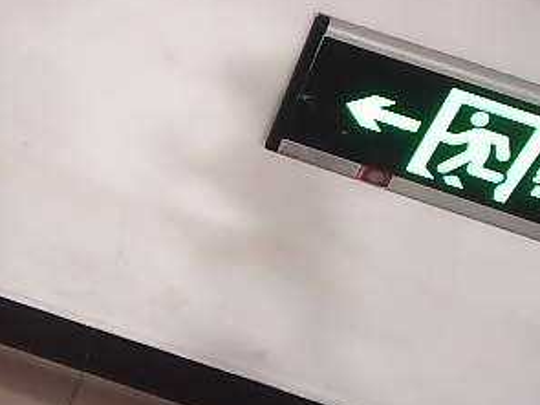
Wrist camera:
Prompt: Checking: how far is the point at x=282, y=361 from my camera right now in centimetres? No need to be exact.
Response: 113

Prompt: Distance from camera: which is greater, the point at x=13, y=369 or the point at x=198, y=77?
Response: point at x=13, y=369

Prompt: distance camera the point at x=531, y=52
(Unit: centimetres) No need to be exact.
Response: 78

Prompt: What is the direct line distance between the point at x=440, y=361 and the point at x=352, y=367 in centimetres? No need to be exact.
Response: 11

Prompt: Is the point at x=293, y=162 farther from the camera than the point at x=352, y=367, or is it the other way around?
Response: point at x=352, y=367

